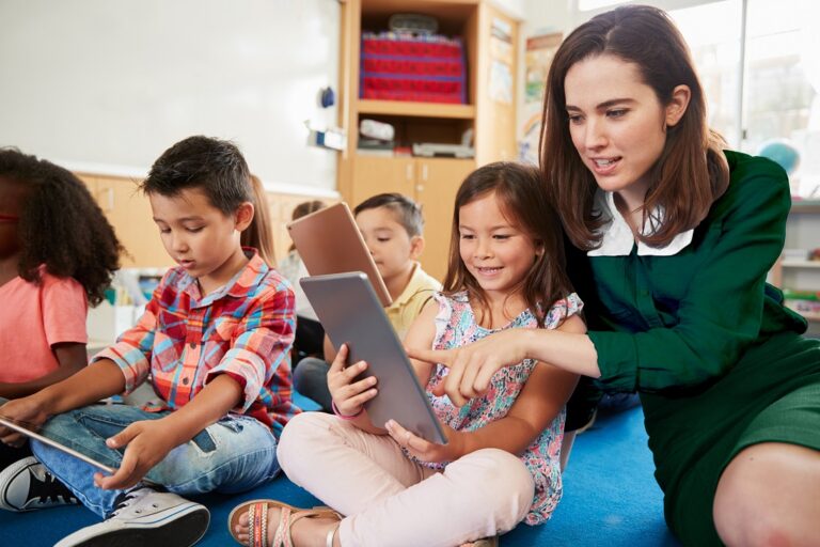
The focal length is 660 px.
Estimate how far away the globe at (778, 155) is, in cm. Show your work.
Endpoints: (761, 145), (797, 168)
True size: about 19.8 cm
Apparent size = sqrt((797 - 761)^2 + (168 - 145)^2) = 43 px
Distance from the camera = focal length * true size / apparent size = 660 * 19.8 / 43 = 303.9 cm
